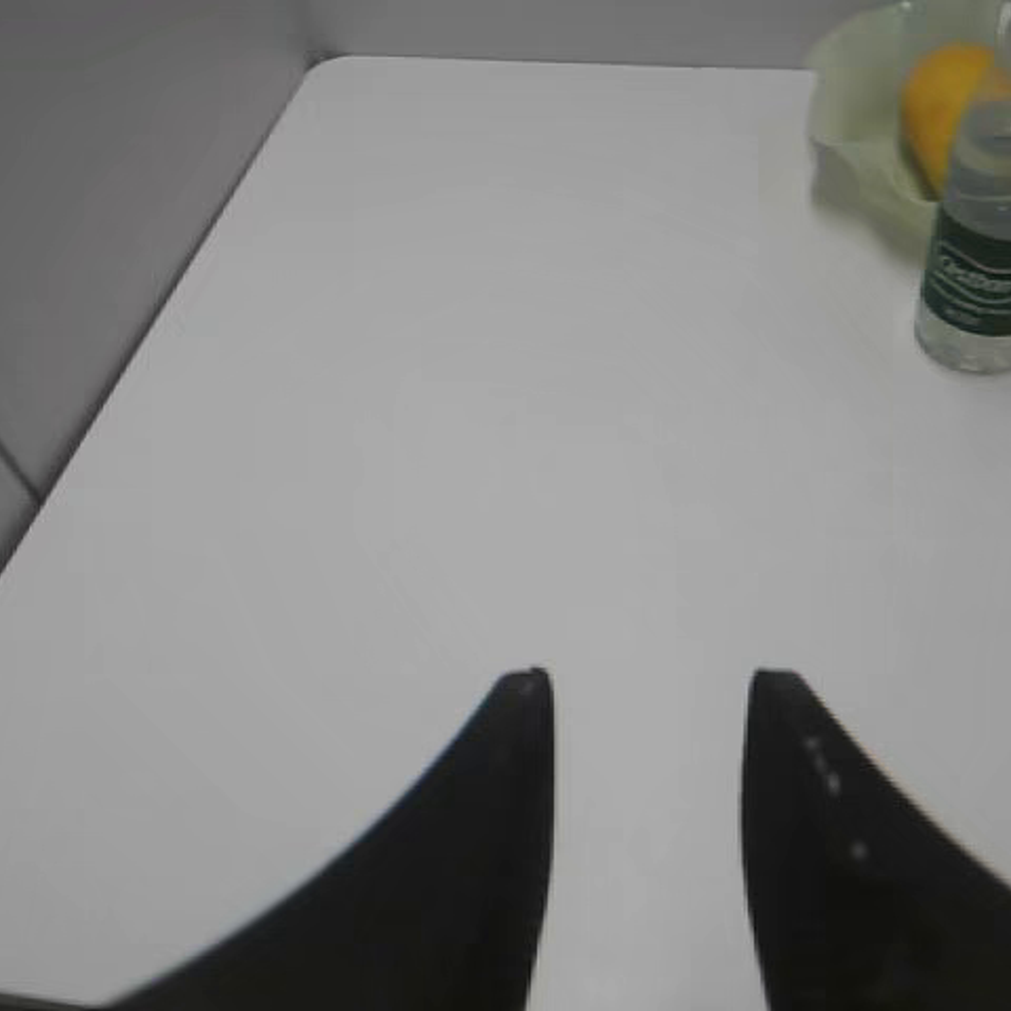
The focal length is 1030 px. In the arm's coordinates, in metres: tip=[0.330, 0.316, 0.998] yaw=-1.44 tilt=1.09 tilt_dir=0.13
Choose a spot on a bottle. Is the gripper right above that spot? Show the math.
Bottle: pixel (1009, 211)
Where the gripper would land: below the picture
Gap right in the picture ~ 0.153 m
Gap up in the picture ~ 0.305 m
Picture right, in the arm's axes = (cos(yaw), sin(yaw)) = (cos(-1.44), sin(-1.44)) = (0.130, -0.991)
Picture up, in the arm's axes = (-sin(yaw), cos(yaw)) = (0.991, 0.130)
Move = gap right * picture right + gap up * picture up = 0.153 * (0.130, -0.991) + 0.305 * (0.991, 0.130) = (0.322, -0.112) m
New position = tip + move = (0.330, 0.316) + (0.322, -0.112) = (0.652, 0.204) m
Distance to move = sqrt(0.322**2 + (-0.112)**2) = 0.341 m
Lined up (within 0.02 m)? 0.341 >= 0.02, so no
